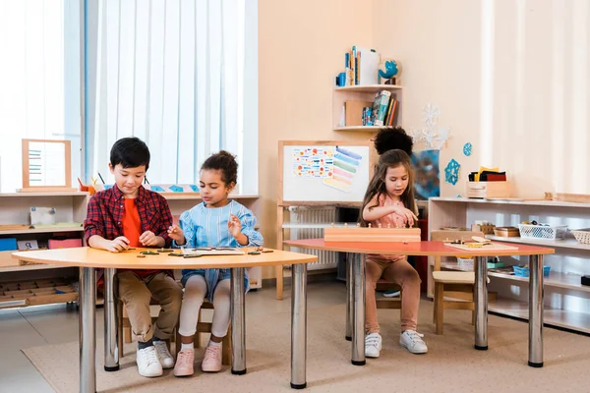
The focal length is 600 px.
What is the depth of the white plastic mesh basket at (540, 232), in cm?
384.8
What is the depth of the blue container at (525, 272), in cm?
396.4
